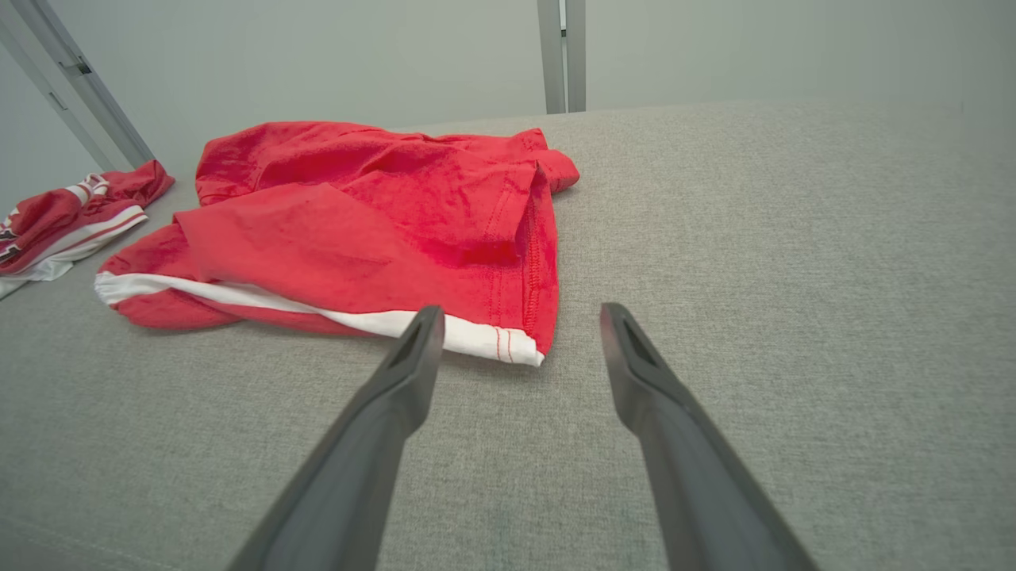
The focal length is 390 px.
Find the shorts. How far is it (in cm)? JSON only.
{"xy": [365, 222], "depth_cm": 23.2}
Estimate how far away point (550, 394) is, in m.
0.18
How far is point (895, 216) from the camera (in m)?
0.23
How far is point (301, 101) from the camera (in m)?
0.80
